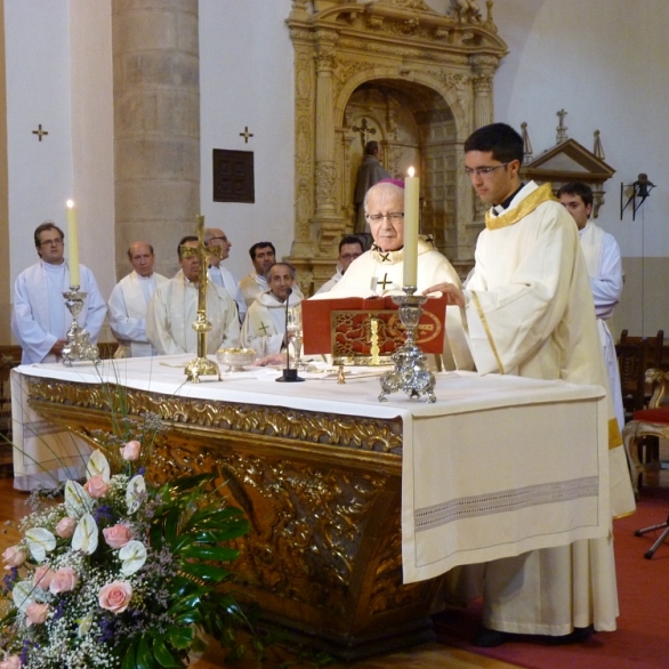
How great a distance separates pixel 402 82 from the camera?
1290cm

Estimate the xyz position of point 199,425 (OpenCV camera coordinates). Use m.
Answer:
(-0.45, 0.30, 3.71)

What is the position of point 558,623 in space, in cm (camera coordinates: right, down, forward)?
(79, 101, 390)

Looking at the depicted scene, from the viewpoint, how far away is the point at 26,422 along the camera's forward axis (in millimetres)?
4861

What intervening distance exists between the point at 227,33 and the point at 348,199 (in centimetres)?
247

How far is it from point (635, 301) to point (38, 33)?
8.60 metres

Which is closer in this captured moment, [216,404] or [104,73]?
[216,404]

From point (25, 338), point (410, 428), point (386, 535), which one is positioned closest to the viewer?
point (410, 428)

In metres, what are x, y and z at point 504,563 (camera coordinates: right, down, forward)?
(0.59, 0.80, 3.89)

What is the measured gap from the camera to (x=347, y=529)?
3.63 m

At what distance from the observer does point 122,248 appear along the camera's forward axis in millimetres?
10021

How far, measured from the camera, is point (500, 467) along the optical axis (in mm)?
3276

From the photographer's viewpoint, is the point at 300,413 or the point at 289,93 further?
the point at 289,93

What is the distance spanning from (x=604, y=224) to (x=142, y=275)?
26.1 ft

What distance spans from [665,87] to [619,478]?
12.0 meters

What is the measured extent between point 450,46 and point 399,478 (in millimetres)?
10416

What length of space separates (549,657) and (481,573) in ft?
1.80

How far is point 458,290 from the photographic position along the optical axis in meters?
3.67

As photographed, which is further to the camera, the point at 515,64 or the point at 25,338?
the point at 515,64

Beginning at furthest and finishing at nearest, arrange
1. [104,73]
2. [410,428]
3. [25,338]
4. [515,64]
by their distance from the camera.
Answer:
[515,64] > [104,73] > [25,338] > [410,428]

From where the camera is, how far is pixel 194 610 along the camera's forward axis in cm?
313

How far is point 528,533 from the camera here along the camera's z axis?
11.0 feet

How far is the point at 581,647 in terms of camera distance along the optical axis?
394 cm
